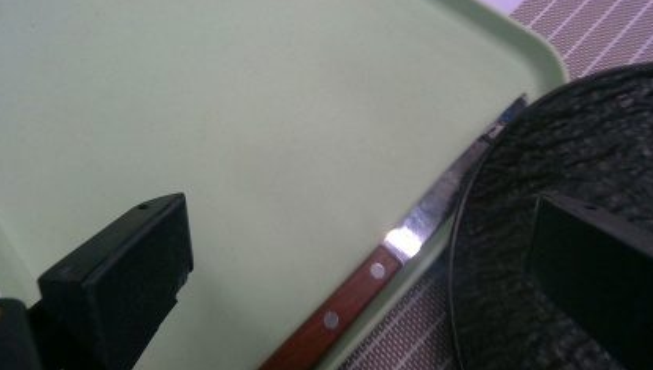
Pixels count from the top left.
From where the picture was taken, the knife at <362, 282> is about 0.140 metres away.
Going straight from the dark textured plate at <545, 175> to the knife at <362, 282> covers 0.089 metres.
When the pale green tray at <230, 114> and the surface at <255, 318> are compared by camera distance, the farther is the pale green tray at <230, 114>.
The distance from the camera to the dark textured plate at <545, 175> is 0.144 metres.
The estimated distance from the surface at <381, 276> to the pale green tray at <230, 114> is 0.114 metres.
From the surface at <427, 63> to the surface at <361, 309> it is 0.130 metres.
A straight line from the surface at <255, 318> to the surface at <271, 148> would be 0.081 metres long.
